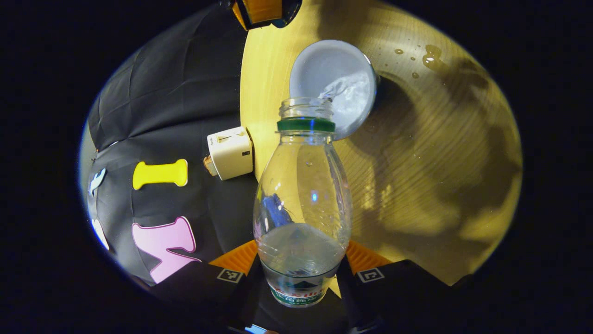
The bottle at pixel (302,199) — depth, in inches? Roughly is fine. 3 inches.
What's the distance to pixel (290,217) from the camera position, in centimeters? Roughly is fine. 7 centimeters.
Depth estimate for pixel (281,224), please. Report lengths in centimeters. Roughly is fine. 7 centimeters.
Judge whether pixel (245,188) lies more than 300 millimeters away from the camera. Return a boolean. True
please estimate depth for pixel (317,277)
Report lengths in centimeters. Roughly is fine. 7 centimeters.
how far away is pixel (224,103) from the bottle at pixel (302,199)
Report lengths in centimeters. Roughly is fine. 78 centimeters.
